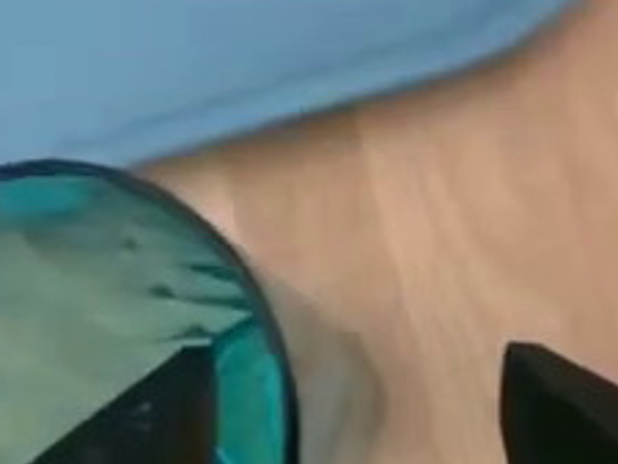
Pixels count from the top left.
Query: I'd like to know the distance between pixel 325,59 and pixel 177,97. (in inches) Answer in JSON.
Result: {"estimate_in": 2.1}
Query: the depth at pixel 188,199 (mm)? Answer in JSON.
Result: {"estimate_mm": 302}
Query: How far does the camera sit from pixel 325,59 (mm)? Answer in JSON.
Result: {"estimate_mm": 295}
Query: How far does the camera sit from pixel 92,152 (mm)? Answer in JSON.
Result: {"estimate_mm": 291}
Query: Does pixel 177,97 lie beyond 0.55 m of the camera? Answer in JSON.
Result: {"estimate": false}
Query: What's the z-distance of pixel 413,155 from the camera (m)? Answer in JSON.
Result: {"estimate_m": 0.285}
